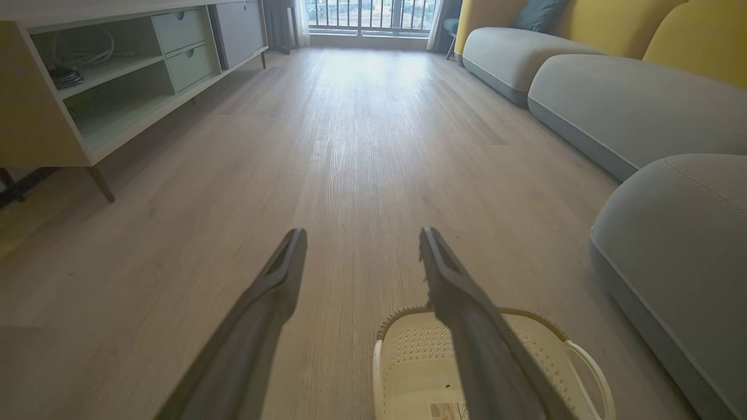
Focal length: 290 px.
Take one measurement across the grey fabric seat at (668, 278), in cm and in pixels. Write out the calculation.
Physical size ≈ 39.4 cm
Edge pixels: (668, 157), (668, 370)
Apparent size = 370 - 157 = 213 px
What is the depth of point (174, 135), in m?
1.327
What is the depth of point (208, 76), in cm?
145.9
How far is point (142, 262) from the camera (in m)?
0.725
